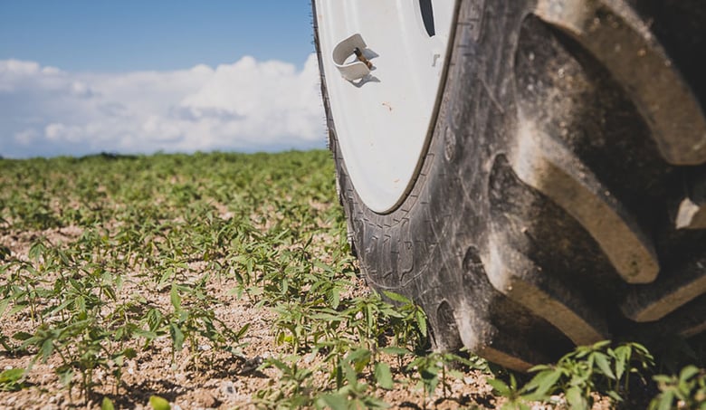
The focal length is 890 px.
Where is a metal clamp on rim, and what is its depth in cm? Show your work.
Pixel: (347, 52)
Endpoints: (348, 37), (355, 80)
Size in the image = sqrt((355 - 348)^2 + (80 - 37)^2) = 44 px
Actual size ≈ 8.0 cm
Distance = focal length * actual size / size in the image = 890 * 8.0 / 44 = 161.8 cm
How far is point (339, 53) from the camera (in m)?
1.67
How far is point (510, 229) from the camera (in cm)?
109.5
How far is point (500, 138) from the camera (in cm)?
107.6
